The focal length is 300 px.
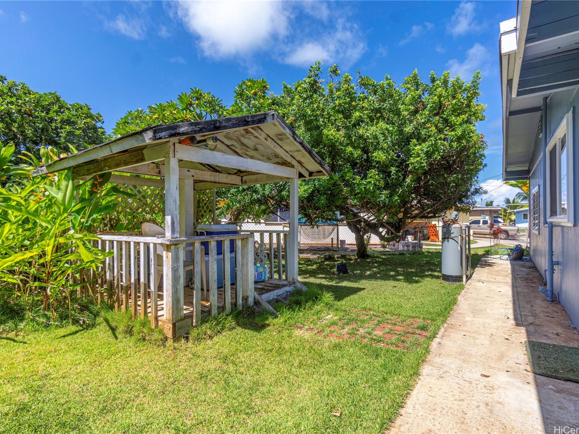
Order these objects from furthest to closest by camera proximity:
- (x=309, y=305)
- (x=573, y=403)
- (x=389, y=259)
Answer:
1. (x=389, y=259)
2. (x=309, y=305)
3. (x=573, y=403)

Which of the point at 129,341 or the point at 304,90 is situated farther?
the point at 304,90

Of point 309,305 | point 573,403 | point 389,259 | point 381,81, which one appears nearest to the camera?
point 573,403

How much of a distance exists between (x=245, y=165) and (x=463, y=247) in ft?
17.8

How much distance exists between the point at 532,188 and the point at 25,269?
11.9 metres

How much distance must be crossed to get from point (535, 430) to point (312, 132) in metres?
7.07

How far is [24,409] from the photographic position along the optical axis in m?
2.20

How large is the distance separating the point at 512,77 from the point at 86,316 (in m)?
6.16

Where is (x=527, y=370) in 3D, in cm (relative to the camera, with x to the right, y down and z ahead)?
(214, 138, 270)

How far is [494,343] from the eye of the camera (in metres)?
3.31

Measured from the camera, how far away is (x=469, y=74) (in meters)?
8.83

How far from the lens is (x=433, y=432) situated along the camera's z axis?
1905 mm

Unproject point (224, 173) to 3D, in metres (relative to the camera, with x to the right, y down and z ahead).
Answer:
(-1.32, -0.88, 6.02)

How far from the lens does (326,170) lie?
5777 millimetres

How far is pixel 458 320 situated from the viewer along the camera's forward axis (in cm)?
407

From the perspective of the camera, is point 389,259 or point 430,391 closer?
point 430,391

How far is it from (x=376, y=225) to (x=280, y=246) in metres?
5.93

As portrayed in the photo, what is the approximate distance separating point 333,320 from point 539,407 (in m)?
2.44

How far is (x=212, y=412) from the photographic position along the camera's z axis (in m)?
2.19

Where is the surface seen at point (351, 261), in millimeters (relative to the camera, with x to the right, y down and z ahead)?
(2254, 1636, 10911)

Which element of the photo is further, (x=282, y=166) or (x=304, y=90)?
(x=304, y=90)

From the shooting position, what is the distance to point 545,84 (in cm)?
363

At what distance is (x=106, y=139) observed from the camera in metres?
16.0
